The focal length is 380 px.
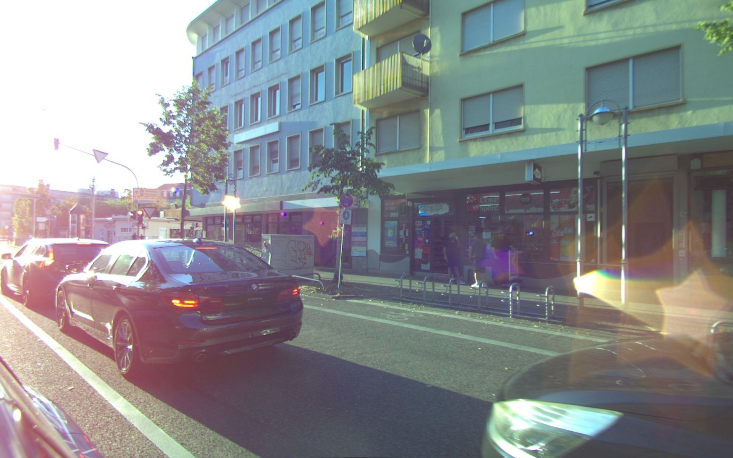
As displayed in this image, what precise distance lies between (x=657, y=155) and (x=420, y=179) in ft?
23.3

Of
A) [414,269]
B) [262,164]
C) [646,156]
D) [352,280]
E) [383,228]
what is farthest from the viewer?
[262,164]

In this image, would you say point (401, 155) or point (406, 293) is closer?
point (406, 293)

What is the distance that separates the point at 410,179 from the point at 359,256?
13.6 feet

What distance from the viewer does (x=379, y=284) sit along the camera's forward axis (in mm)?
12748

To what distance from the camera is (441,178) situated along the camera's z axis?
46.3 ft

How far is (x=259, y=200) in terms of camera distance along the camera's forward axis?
2191cm

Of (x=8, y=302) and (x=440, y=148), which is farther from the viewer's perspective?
(x=440, y=148)

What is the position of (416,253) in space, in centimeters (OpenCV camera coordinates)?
(218, 98, 1488)

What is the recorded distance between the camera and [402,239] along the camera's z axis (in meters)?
15.9

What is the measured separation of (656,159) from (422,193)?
7.00 meters

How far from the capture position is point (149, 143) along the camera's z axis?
17.9 metres

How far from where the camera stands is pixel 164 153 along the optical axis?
18.2 metres

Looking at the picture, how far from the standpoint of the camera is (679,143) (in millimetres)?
8790

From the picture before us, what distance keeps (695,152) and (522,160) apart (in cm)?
396

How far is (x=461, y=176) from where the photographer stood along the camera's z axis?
13.6 metres

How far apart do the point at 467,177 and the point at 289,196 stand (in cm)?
999

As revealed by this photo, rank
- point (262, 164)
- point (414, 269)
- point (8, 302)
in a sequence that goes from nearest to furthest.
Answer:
point (8, 302)
point (414, 269)
point (262, 164)

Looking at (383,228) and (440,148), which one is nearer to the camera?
(440,148)

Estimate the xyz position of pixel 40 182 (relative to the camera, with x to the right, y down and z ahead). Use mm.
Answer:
(-40150, -5564, 47787)

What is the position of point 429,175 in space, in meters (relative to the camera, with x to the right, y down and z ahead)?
(2.42, -1.79, 13.48)

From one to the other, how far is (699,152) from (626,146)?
2.95 m

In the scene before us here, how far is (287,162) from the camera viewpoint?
20.3 m
